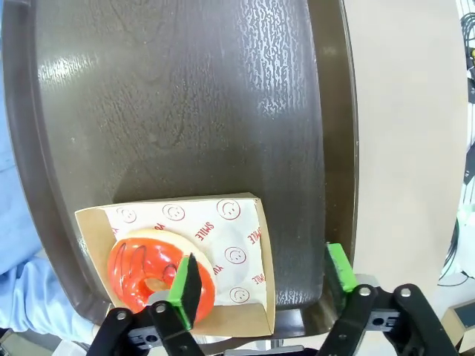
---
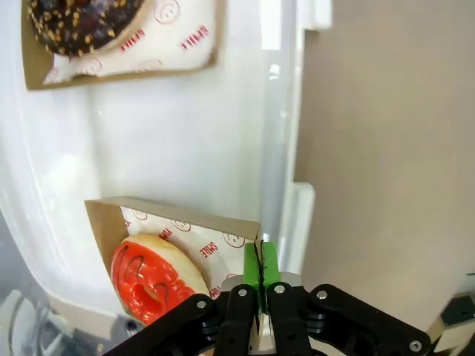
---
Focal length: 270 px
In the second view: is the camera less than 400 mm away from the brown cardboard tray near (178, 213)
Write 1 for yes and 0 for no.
1
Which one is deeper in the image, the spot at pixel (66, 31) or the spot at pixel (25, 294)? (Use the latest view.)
spot at pixel (25, 294)
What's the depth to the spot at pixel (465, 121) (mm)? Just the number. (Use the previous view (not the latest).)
352
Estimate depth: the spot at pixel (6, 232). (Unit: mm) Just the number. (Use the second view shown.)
226
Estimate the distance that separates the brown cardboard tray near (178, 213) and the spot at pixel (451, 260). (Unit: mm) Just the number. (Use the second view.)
298
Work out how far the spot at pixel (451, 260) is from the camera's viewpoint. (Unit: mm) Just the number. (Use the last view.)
228
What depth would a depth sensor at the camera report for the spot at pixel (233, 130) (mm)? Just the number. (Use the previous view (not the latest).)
183
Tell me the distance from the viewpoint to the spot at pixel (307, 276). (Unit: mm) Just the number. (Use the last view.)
241
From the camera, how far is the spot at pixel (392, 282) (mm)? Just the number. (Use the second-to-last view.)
469
